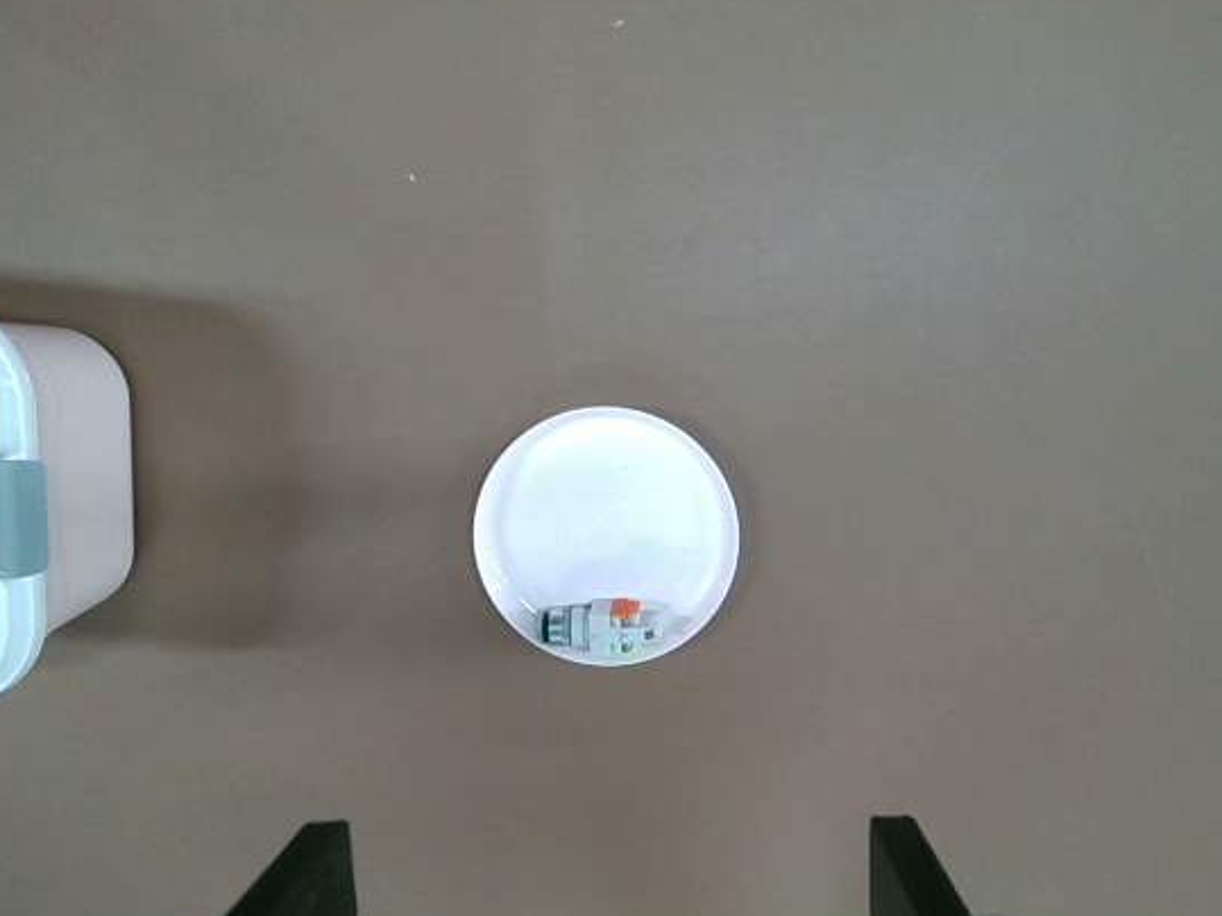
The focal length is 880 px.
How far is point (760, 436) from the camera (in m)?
0.610
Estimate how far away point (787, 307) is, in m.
0.592
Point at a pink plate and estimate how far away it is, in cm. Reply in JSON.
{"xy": [608, 497], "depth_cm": 61.3}
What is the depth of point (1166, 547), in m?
0.618
